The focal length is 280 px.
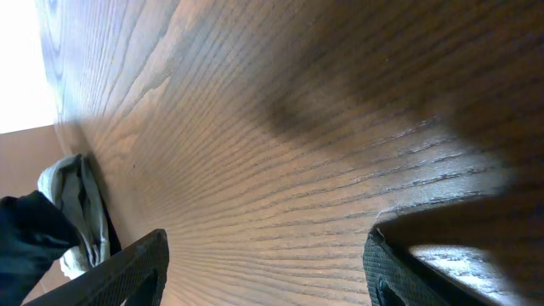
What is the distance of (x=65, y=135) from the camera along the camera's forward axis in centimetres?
70.9

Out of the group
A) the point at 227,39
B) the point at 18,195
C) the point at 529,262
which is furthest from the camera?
the point at 18,195

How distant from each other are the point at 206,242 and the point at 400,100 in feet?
0.583

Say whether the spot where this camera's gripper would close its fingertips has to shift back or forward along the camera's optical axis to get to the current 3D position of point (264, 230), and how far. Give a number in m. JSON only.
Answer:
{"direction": "forward", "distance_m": 0.047}

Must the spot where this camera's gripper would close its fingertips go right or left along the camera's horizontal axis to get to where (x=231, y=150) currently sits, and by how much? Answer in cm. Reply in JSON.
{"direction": "left", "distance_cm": 1.9}

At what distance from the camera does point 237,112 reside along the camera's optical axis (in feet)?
0.422

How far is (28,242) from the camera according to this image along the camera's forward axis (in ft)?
1.340

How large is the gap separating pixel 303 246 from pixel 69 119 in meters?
0.616

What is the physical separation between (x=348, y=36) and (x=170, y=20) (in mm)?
110

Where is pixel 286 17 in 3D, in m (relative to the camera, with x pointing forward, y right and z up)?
(0.092, 0.006, 0.045)

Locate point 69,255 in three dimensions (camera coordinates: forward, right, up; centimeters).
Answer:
(54.0, -39.6, -20.5)

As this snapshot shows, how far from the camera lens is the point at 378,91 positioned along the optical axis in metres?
0.077

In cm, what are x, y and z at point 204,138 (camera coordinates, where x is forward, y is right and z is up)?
(16.0, -3.8, 0.7)

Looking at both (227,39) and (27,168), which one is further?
(27,168)

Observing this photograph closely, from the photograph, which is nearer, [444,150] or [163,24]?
[444,150]

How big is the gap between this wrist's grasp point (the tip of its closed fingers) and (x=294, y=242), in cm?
3.5

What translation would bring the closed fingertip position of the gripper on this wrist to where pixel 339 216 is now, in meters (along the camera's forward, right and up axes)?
(0.007, 0.026, 0.011)

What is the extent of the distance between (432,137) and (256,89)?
0.224 ft

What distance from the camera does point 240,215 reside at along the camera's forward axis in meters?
0.156

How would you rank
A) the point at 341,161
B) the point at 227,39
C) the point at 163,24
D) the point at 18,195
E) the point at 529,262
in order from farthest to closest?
1. the point at 18,195
2. the point at 163,24
3. the point at 227,39
4. the point at 341,161
5. the point at 529,262

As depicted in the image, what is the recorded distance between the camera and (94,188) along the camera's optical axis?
0.542m

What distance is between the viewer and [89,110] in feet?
1.245

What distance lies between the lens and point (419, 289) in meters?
0.064

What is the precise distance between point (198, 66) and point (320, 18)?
0.078 metres

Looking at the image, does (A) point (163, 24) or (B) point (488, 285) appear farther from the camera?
(A) point (163, 24)

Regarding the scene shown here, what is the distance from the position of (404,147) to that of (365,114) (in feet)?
0.047

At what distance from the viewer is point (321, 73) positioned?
89 mm
